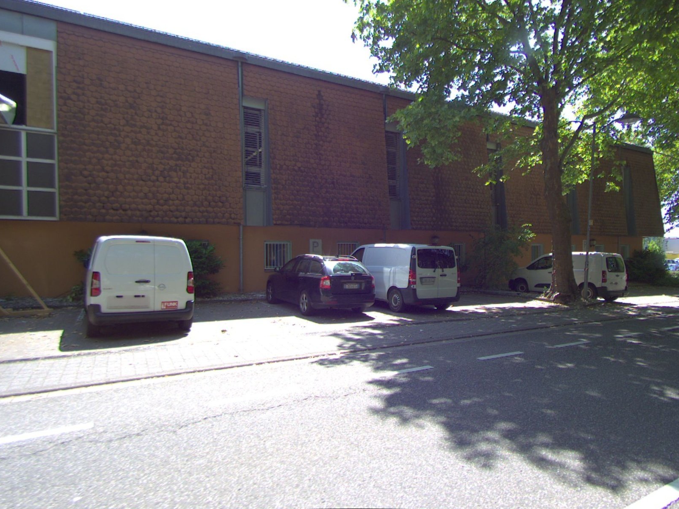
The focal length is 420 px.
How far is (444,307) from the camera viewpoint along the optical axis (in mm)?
12235

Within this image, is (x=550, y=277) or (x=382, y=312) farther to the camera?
(x=550, y=277)

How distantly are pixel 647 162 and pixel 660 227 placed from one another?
7962 millimetres

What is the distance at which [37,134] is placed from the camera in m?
11.4

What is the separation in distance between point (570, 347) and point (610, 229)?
20.0 metres

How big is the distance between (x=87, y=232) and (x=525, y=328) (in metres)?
11.8

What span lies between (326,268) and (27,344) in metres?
5.85

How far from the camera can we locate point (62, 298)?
38.1 feet

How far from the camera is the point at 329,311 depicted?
36.6 ft

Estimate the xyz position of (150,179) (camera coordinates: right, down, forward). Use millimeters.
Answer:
(-5325, -2054, 12166)

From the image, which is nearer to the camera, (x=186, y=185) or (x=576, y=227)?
(x=186, y=185)

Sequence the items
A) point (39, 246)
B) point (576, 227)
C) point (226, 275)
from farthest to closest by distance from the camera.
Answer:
1. point (576, 227)
2. point (226, 275)
3. point (39, 246)

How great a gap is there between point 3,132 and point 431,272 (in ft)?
37.6

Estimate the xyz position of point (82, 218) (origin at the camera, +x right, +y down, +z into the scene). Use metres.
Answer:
(-6.68, -0.90, 11.29)

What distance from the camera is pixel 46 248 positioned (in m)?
11.7

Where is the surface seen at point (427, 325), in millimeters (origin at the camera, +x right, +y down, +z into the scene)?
(1917, 1494, 8985)

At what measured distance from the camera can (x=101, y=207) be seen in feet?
37.8

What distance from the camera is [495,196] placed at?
19.4 m

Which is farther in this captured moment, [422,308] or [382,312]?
[422,308]

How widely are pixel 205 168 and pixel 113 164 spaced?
2.39 m

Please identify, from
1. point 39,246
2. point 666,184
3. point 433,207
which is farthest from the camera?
point 666,184

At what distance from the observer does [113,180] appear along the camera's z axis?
38.4 feet

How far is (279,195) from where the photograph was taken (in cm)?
1390
